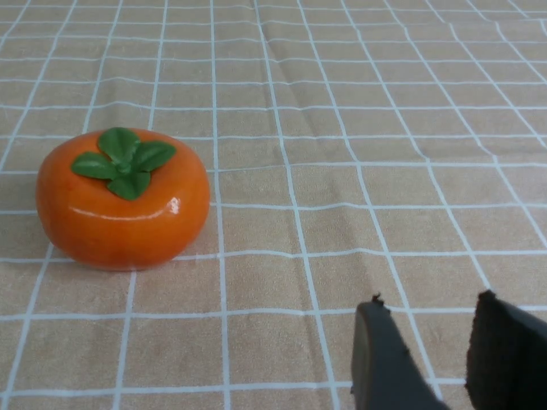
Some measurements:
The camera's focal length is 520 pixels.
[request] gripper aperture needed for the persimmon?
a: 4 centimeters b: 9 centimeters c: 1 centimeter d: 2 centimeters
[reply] b
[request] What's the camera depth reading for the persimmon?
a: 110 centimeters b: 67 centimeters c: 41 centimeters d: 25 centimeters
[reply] d
